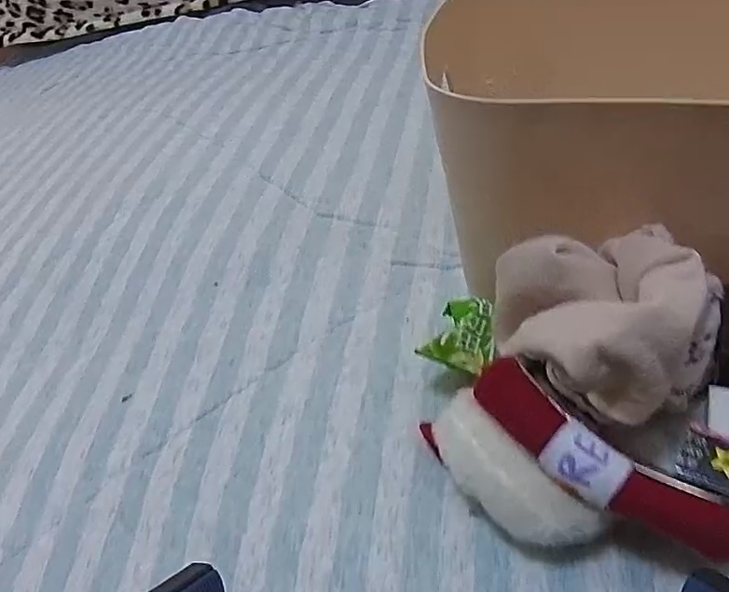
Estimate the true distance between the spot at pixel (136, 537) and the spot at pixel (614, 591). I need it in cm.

18.1

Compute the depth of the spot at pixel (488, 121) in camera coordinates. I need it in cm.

25.0

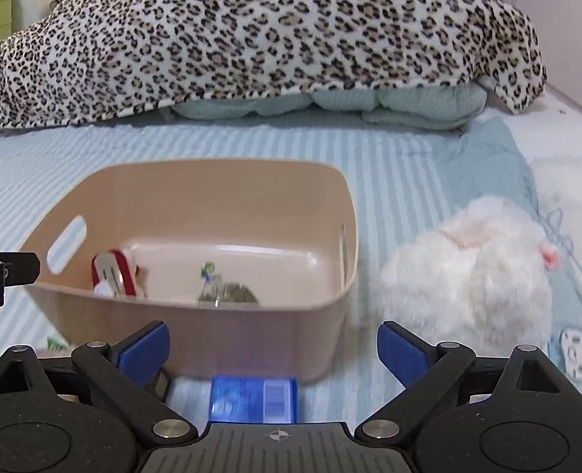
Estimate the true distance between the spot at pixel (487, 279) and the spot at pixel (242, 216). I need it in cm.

27.5

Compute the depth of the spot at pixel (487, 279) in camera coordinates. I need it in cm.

23.2

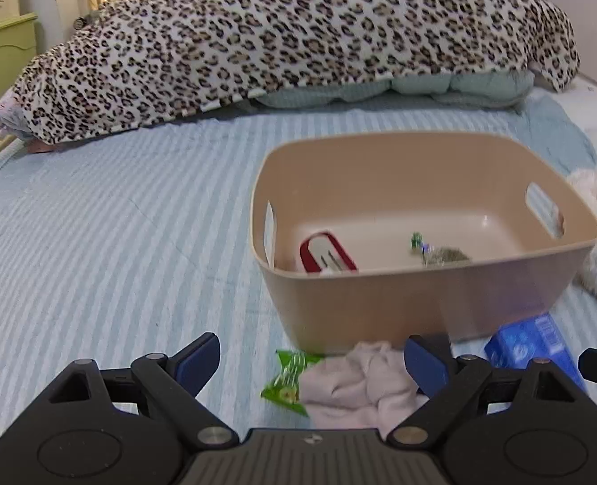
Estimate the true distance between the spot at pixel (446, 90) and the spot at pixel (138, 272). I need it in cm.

75.5

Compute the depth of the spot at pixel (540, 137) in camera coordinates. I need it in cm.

55.8

